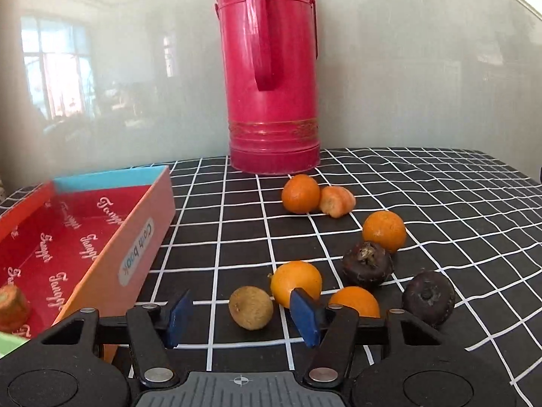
tall red thermos pixel = column 271, row 71
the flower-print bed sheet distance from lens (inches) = No flower-print bed sheet in this image
red cardboard box pixel = column 151, row 229
breadth of the brownish round fruit near column 250, row 307 (inches) = 1.0
